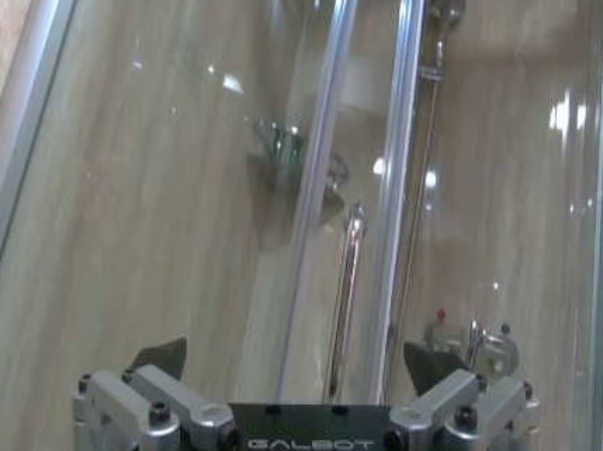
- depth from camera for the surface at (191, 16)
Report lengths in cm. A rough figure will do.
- 83 cm
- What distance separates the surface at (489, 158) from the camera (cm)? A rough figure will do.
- 113 cm
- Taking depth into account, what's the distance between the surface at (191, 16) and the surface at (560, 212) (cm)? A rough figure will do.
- 86 cm
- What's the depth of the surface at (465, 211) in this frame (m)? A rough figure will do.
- 1.11 m
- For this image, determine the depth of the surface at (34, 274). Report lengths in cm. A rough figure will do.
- 54 cm
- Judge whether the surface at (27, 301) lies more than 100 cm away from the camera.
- Nope
